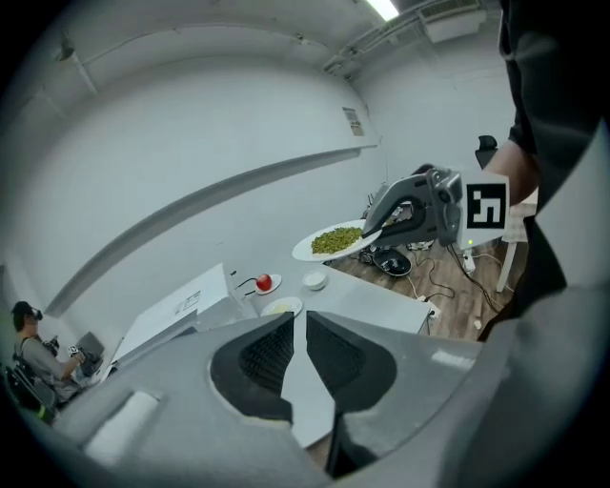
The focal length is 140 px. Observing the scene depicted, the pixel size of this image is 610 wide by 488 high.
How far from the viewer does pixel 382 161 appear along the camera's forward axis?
2600 mm

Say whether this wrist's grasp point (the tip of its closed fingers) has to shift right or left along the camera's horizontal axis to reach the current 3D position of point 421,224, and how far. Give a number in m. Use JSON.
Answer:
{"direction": "right", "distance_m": 0.152}

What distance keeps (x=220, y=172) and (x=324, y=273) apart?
118.6 centimetres

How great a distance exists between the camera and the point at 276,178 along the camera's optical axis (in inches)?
60.17

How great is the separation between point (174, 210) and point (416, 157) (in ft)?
12.180

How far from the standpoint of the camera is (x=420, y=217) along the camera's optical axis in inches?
6.35

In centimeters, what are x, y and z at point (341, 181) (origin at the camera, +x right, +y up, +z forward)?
(62.8, 94.1, 210.3)

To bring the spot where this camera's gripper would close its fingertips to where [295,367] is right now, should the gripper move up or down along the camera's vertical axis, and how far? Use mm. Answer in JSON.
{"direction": "down", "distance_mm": 278}

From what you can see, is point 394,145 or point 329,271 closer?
point 329,271

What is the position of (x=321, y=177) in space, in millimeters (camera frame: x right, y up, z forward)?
(282, 886, 1880)

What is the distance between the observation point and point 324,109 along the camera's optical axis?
1649 millimetres

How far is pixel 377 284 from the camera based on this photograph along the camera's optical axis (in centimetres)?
140.5

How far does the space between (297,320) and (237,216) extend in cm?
119.4

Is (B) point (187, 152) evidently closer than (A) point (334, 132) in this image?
Yes

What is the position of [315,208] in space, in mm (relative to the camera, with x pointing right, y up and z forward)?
(194, 446, 1866)

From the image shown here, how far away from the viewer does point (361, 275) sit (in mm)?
1642

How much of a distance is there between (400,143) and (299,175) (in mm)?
2285

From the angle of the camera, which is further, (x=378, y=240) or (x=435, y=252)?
(x=435, y=252)

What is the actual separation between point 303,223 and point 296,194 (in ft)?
1.176

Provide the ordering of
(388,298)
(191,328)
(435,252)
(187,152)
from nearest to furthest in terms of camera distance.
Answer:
(191,328) → (388,298) → (187,152) → (435,252)

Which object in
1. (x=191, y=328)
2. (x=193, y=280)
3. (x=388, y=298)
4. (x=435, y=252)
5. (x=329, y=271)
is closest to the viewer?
(x=191, y=328)

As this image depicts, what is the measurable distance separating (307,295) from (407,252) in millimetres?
1665

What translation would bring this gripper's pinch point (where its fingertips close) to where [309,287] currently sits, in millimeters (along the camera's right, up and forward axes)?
(24, -125, 443)

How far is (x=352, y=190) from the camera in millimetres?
2256

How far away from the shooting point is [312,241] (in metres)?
0.259

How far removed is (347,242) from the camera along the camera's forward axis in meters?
0.207

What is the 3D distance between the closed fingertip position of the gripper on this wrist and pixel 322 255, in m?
0.103
